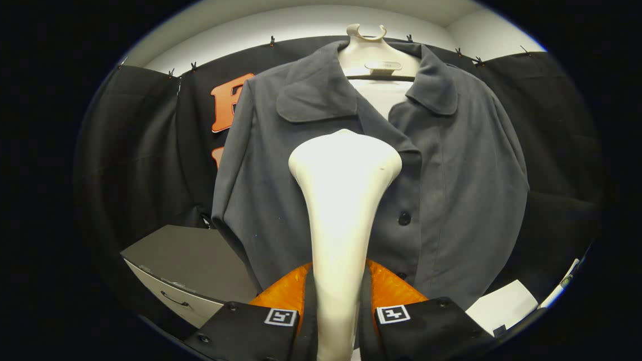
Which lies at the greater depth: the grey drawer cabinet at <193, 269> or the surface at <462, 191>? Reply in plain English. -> Of the grey drawer cabinet at <193, 269> and the surface at <462, 191>, the one sitting further away is the grey drawer cabinet at <193, 269>.
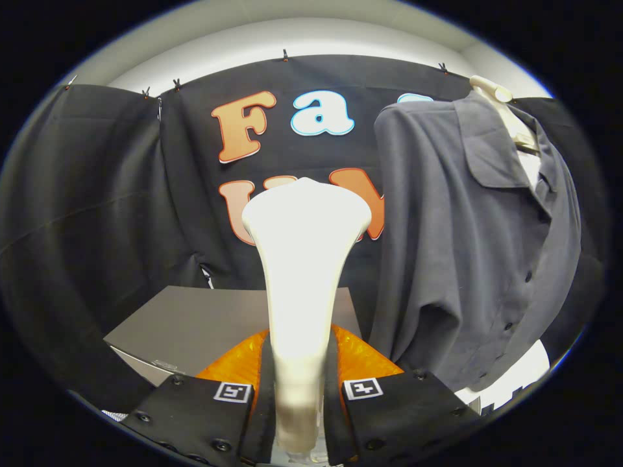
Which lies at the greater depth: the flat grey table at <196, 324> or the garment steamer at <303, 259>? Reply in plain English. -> Of the flat grey table at <196, 324> and the garment steamer at <303, 259>, the one sitting further away is the flat grey table.
